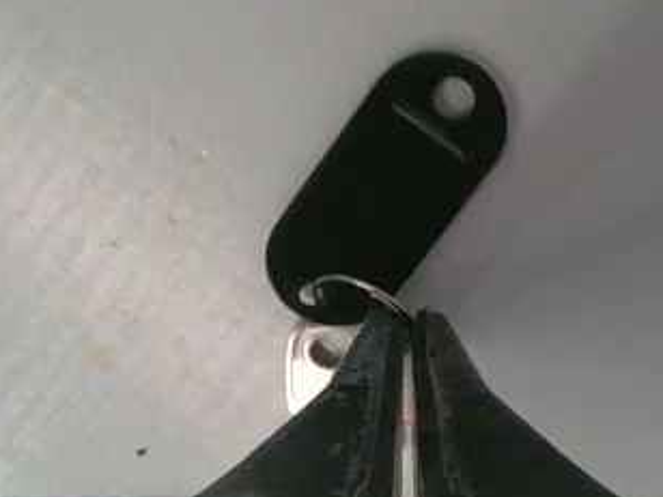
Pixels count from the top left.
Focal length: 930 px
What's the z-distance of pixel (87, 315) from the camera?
about 0.16 m
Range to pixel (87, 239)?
about 0.16 m
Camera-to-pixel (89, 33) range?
about 0.14 m
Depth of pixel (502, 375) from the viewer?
about 0.15 m
